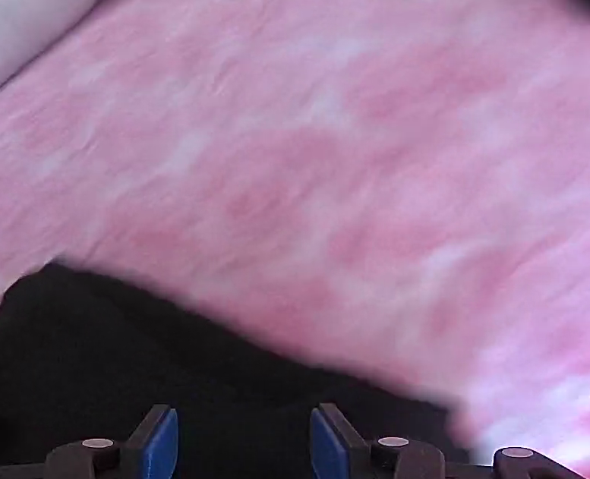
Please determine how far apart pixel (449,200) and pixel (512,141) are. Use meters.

I'd say 0.049 meters.

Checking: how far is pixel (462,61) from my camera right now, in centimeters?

Somewhere near 34.0 centimeters.

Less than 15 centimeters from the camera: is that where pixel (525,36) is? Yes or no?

no

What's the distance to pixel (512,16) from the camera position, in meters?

Somewhere near 0.357 meters.

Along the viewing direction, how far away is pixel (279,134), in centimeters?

Maybe 35.0 centimeters.

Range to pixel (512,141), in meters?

That's 0.287 meters.

